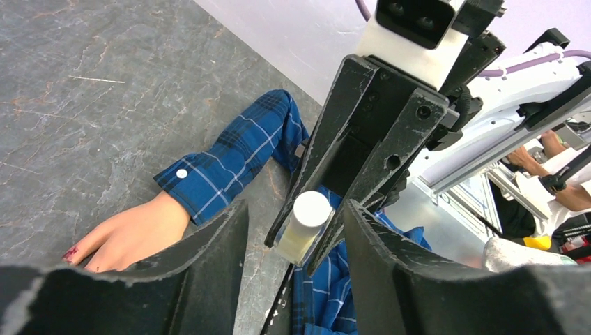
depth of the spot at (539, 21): 23 in
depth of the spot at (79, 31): 19 in
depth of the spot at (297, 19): 28 in
